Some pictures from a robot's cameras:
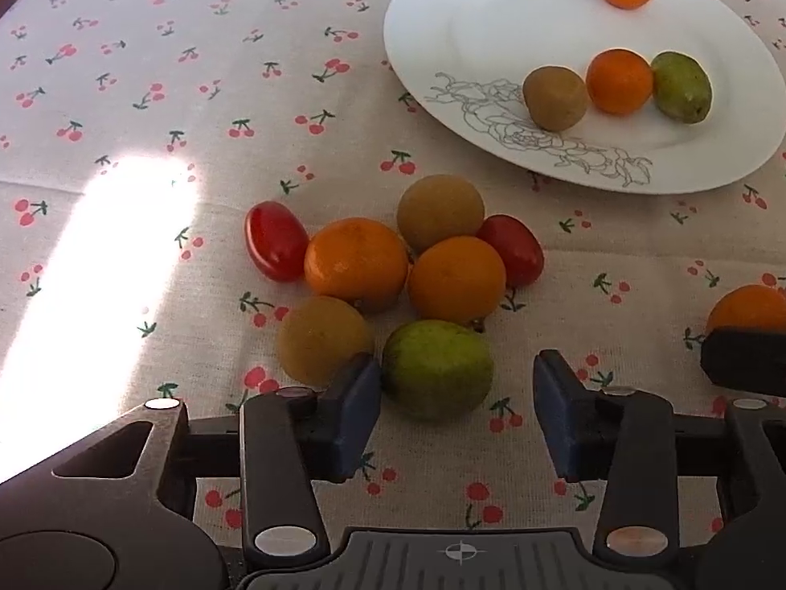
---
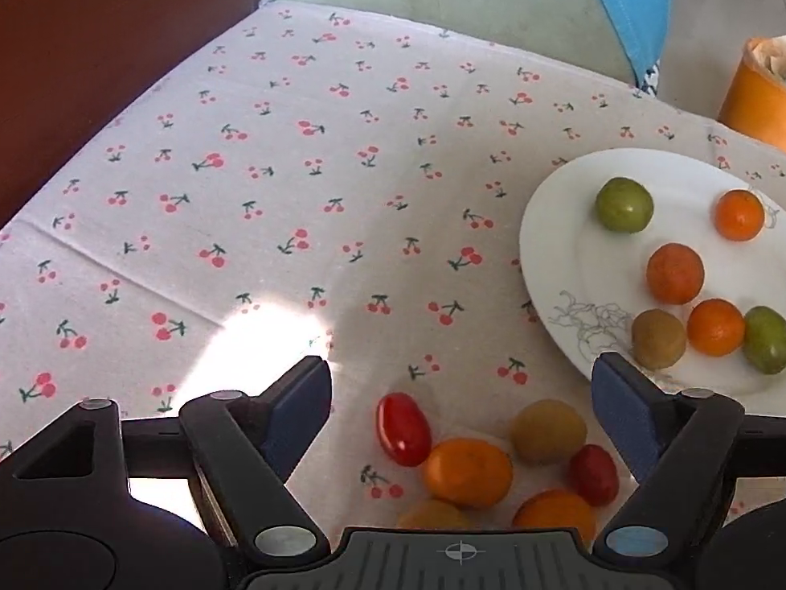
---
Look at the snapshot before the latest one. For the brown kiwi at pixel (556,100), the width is 2.6 centimeters.
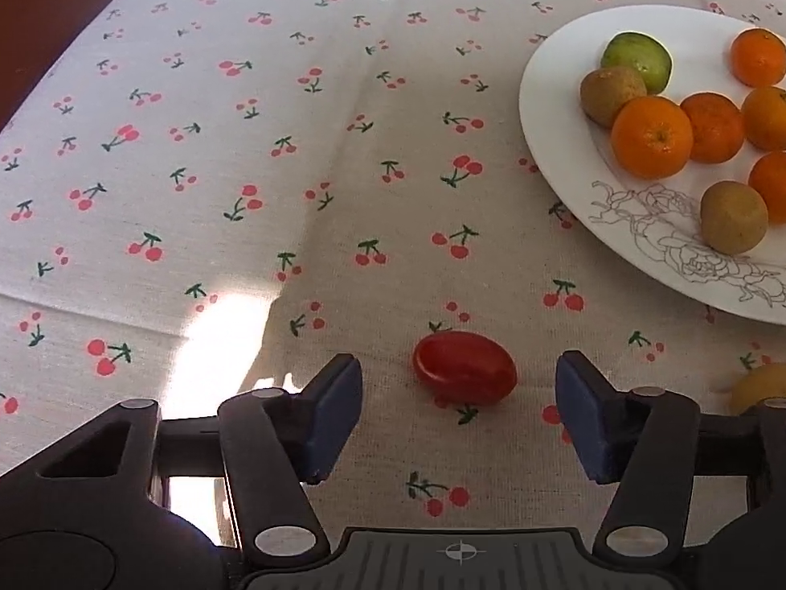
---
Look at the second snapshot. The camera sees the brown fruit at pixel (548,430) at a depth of 22.4 centimeters.
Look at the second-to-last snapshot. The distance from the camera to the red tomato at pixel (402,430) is 22.2 centimeters.
